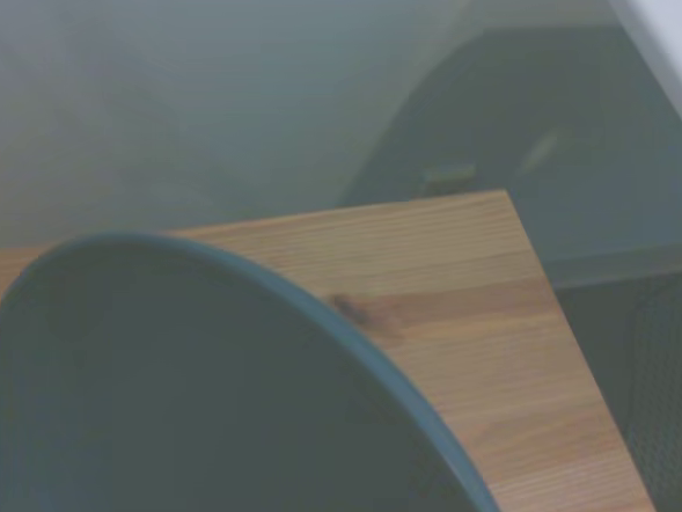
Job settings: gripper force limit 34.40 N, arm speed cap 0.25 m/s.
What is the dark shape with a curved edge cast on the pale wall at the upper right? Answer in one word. Shadow
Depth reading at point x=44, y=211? about 831 mm
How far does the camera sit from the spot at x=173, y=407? about 222 mm
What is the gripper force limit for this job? The gripper force limit is 34.40 N.
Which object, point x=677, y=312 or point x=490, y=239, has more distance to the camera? point x=677, y=312
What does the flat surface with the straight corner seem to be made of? Light-coloured wood
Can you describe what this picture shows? A large dark grey-green object with a curved, bluish rim covers part of a light brown surface with a visible corner, with a pale wall behind it.
